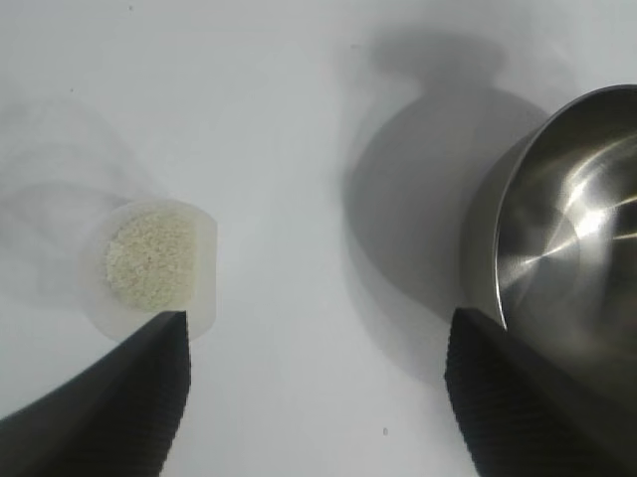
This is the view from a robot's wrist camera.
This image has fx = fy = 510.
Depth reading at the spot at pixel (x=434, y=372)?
I'd say 360 mm.
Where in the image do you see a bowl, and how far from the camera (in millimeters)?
(x=567, y=230), 379 mm
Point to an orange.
No orange in view, so I can't say.
